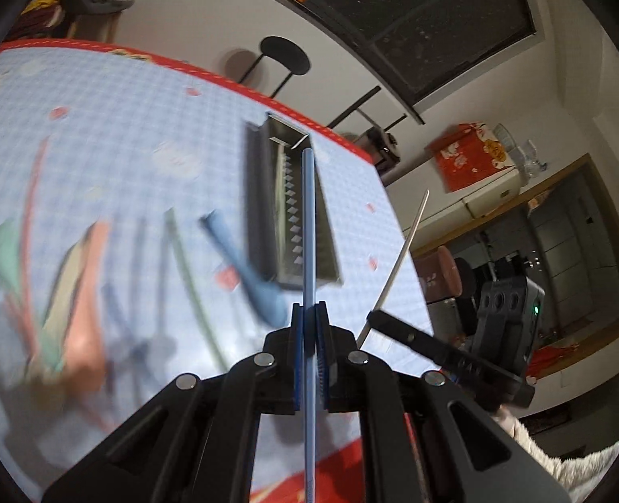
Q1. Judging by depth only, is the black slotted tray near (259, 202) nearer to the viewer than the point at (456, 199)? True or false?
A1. true

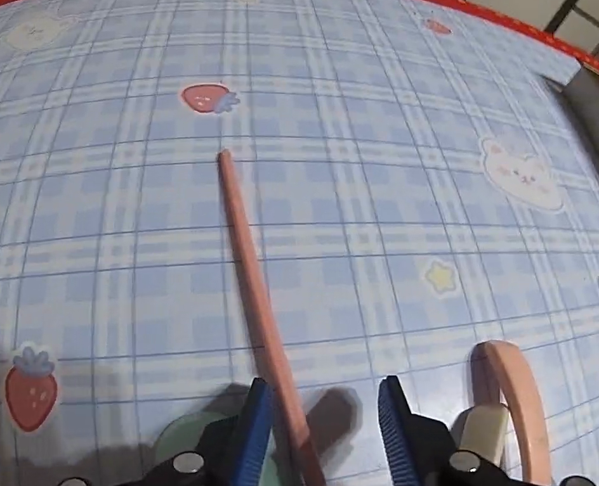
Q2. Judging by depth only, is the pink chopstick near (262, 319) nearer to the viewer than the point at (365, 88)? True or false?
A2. true

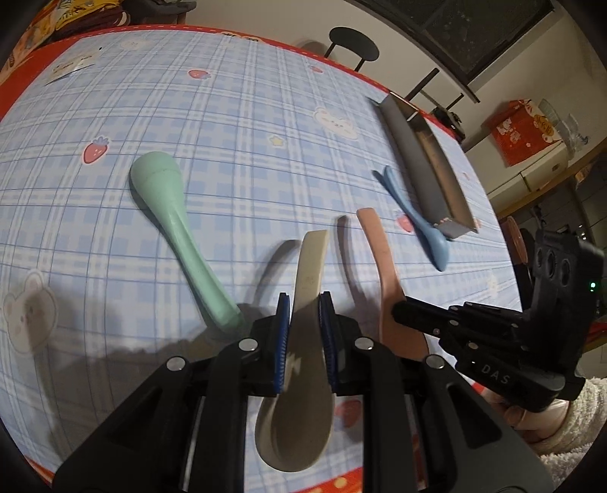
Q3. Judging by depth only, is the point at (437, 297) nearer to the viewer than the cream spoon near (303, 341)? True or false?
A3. false

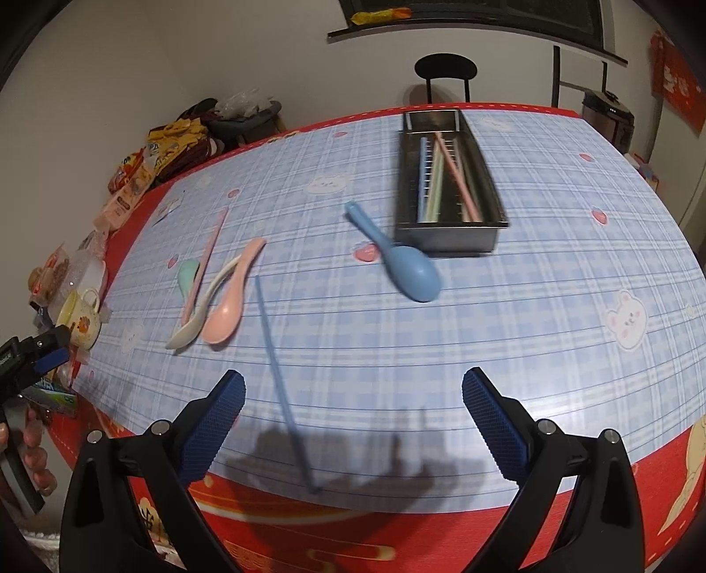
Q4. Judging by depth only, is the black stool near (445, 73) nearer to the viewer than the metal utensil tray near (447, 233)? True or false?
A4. false

